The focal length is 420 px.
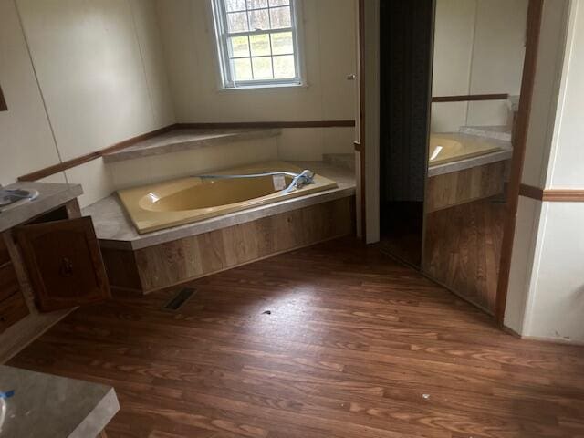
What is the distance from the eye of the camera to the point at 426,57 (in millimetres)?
2877

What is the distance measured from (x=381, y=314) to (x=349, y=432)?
756 millimetres

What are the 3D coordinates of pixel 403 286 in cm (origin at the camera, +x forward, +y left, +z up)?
(239, -64, -39)

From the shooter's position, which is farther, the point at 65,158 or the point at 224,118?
the point at 224,118

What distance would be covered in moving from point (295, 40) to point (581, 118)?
2419mm

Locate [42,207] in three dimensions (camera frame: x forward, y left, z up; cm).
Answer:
(204, 123, 6)

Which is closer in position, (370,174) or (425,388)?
(425,388)

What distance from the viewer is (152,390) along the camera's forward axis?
5.80 ft

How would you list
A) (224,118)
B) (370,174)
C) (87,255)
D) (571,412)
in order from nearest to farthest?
(571,412)
(87,255)
(370,174)
(224,118)

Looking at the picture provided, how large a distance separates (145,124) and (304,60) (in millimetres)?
1441

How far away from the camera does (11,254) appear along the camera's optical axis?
77.3 inches

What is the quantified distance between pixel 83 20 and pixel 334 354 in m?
2.74

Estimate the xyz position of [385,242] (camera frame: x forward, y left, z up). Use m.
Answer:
(2.93, -0.66, -0.16)

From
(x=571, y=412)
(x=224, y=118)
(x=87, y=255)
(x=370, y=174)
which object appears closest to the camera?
(x=571, y=412)

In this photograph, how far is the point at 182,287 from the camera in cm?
254

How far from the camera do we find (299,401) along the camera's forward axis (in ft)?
5.42

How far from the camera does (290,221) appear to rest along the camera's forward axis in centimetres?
284

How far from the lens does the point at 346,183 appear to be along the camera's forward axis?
306 cm

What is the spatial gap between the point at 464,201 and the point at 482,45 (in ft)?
2.47

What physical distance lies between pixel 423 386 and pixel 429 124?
4.29ft

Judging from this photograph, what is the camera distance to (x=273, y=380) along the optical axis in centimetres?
178

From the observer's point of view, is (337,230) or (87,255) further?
(337,230)

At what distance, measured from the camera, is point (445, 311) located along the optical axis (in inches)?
84.2
